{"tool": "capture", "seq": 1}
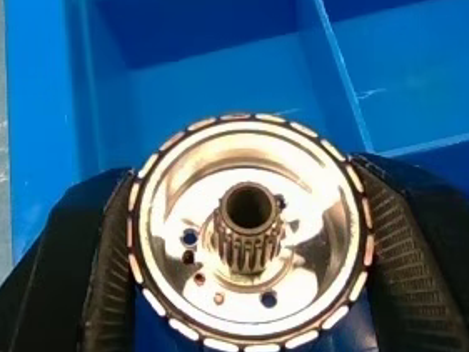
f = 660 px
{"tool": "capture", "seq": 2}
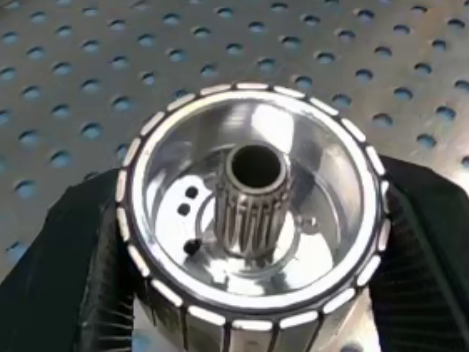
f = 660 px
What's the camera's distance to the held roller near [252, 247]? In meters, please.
~0.089 m
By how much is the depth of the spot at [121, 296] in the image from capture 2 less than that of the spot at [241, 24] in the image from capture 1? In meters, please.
0.074 m
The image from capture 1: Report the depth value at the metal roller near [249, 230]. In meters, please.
~0.092 m
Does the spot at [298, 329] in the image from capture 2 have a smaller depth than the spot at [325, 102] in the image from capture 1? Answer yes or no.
yes
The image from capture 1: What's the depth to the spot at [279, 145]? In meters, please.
~0.103 m
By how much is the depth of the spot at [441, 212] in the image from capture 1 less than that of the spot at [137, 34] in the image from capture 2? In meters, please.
0.187 m
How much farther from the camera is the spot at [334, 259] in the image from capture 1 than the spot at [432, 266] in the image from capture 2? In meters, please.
0.021 m
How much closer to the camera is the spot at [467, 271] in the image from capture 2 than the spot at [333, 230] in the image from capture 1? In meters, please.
0.024 m
